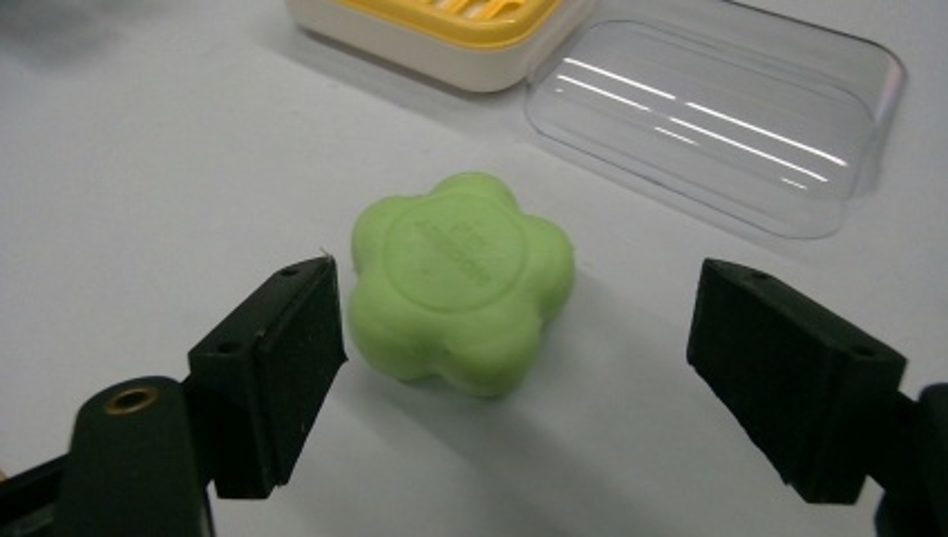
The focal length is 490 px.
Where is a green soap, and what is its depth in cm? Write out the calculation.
Location: (466, 269)
Opposite edges: (353, 258), (563, 301)
Size in the image = sqrt((563 - 353)^2 + (301 - 258)^2) = 214 px
Actual size ≈ 5.9 cm
Distance from the camera = focal length * actual size / size in the image = 490 * 5.9 / 214 = 13.5 cm
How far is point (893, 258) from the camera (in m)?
0.167
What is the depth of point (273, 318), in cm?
7.1
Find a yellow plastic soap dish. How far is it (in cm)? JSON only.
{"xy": [472, 41], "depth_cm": 18.5}
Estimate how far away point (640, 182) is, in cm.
18.6
